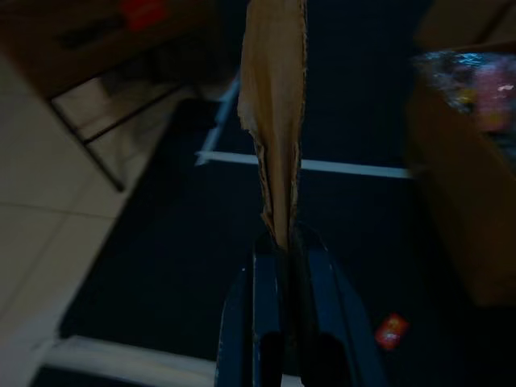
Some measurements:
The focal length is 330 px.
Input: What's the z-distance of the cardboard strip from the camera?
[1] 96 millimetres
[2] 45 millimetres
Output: 1
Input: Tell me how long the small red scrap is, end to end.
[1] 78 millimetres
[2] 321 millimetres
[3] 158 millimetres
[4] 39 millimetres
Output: 1
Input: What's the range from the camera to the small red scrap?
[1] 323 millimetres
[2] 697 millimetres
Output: 2
